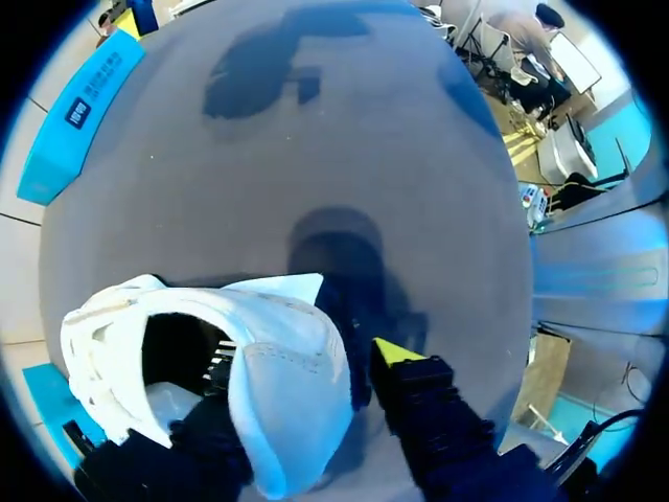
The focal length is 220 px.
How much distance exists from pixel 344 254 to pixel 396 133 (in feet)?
0.390

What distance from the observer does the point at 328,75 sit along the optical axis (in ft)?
0.576

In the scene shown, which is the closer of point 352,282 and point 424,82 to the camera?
point 352,282

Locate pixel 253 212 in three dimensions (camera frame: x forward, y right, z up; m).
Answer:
(0.159, -0.061, 0.033)

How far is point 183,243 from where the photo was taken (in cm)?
15.6

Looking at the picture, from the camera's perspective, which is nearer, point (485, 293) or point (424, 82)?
point (485, 293)

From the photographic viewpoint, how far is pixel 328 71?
176 millimetres

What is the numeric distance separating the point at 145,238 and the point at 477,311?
0.309m

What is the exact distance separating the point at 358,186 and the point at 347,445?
0.220 meters

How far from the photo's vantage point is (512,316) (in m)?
0.156

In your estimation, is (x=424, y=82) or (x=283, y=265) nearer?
(x=283, y=265)

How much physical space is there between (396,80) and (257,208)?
0.202 m

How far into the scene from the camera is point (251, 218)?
0.522 feet

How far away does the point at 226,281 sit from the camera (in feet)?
0.505

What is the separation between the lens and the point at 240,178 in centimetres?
16.2

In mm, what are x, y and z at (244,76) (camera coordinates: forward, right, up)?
(175, -101, 205)

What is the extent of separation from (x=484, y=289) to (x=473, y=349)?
0.178 ft

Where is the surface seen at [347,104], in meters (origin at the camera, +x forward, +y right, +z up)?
(0.171, 0.014, 0.143)

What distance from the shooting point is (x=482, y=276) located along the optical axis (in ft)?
0.520

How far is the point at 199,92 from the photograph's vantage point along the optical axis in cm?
17.3

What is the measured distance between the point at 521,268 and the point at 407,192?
0.466 ft
